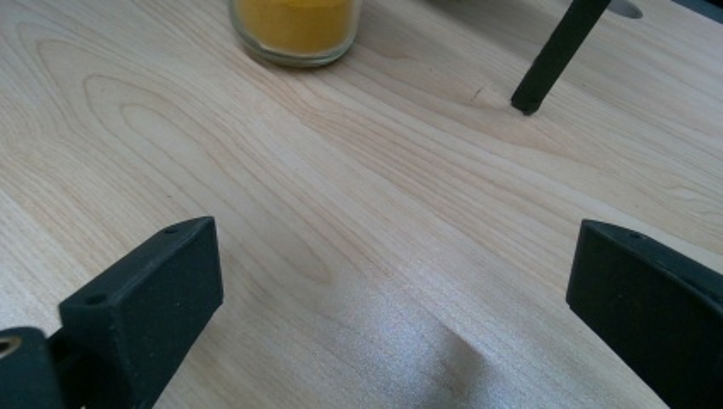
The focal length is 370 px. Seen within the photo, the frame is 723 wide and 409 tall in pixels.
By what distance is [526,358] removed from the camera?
0.261 feet

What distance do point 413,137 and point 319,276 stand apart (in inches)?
2.19

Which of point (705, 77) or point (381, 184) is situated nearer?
point (381, 184)

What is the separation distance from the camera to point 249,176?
93 millimetres

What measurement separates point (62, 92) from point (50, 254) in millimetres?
49

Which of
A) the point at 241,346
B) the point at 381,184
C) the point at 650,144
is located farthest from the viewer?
the point at 650,144

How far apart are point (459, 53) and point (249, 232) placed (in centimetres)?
11.6

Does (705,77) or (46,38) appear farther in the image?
(705,77)

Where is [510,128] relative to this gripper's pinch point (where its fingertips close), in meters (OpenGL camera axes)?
(0.043, 0.033, -0.015)

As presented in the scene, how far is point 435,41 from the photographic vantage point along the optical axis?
153 mm

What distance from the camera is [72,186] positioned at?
8.1 centimetres

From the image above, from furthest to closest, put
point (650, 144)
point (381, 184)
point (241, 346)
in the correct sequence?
point (650, 144), point (381, 184), point (241, 346)

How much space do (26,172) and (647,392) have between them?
14.4 cm

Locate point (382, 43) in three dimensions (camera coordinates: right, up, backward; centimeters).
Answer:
(0.8, 6.2, -14.3)

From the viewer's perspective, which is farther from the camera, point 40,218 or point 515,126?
point 515,126

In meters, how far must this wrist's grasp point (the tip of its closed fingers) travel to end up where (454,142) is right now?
0.034

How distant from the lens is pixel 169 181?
0.087 metres

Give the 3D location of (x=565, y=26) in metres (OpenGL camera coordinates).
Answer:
(0.062, 0.054, -0.112)

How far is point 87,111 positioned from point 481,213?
107 mm

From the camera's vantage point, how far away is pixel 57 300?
0.067 metres

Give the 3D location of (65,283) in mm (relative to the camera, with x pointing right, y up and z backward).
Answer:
(-56, -15, -69)

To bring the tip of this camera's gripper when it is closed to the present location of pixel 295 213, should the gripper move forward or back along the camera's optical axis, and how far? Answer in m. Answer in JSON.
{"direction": "back", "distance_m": 0.023}

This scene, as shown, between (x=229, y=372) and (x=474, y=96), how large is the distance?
0.118 metres

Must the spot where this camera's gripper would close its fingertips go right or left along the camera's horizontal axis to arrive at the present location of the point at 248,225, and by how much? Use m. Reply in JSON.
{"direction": "left", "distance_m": 0.035}

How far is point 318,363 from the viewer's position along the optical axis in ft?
0.230

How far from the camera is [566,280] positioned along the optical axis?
94mm

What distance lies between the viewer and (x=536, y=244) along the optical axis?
0.324 feet
